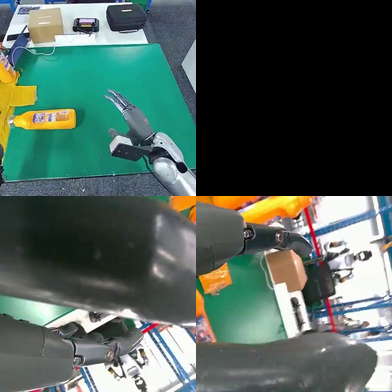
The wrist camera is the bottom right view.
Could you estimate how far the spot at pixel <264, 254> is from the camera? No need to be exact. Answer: 0.80 m.
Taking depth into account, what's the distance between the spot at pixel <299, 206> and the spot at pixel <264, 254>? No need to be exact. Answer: 0.37 m.
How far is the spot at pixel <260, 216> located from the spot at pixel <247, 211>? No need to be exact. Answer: 0.04 m.
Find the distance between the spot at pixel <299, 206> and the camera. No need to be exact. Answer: 0.46 m.
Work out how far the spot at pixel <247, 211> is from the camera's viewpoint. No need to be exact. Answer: 0.47 m.
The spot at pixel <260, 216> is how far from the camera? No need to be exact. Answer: 0.47 m.
